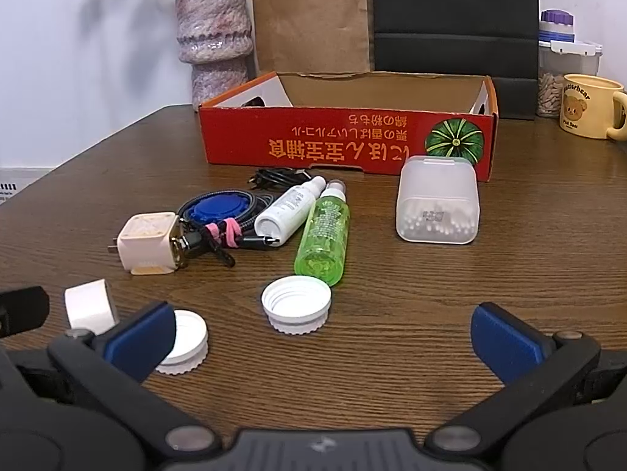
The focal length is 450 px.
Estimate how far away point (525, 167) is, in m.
0.475
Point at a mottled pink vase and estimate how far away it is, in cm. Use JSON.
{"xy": [210, 10], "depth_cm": 67.9}
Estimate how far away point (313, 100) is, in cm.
69.7
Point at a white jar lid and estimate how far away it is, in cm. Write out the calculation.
Position in the image: (295, 301)
Edge pixels: (262, 304), (329, 304)
Span in the image = 329 - 262 = 67 px
True span ~ 4.0 cm
Depth = focal length * true span / span in the image = 450 * 4.0 / 67 = 26.9 cm
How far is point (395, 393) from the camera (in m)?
0.215
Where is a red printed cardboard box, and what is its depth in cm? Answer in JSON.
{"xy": [370, 122], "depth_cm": 44.9}
